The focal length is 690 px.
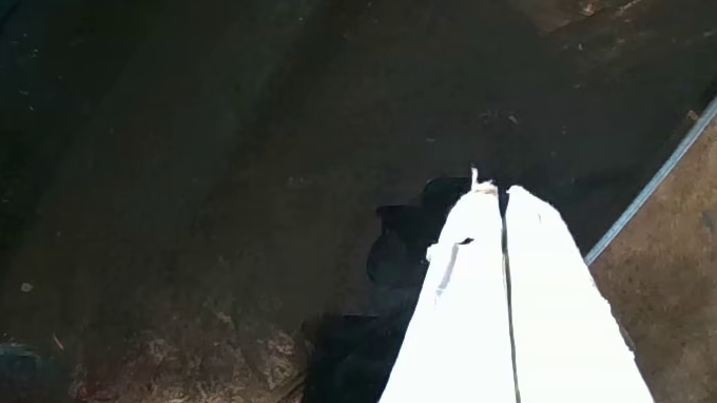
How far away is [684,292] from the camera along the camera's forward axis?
0.55 meters

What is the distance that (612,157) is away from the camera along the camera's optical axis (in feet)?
0.42

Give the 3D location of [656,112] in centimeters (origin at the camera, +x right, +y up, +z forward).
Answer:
(5.7, 1.7, 12.7)

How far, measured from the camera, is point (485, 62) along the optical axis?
0.13 meters

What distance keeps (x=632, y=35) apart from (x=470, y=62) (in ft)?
0.10

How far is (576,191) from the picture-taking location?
0.428ft

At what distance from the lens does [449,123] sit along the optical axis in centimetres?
13.3

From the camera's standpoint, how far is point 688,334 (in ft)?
1.78

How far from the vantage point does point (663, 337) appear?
546mm

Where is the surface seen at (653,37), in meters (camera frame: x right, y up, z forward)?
(0.057, 0.032, 0.129)

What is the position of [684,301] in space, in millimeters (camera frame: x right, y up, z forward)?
(275, -84, 544)

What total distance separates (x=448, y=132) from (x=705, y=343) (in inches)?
20.07

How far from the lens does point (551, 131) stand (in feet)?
0.43

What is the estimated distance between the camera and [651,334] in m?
0.55
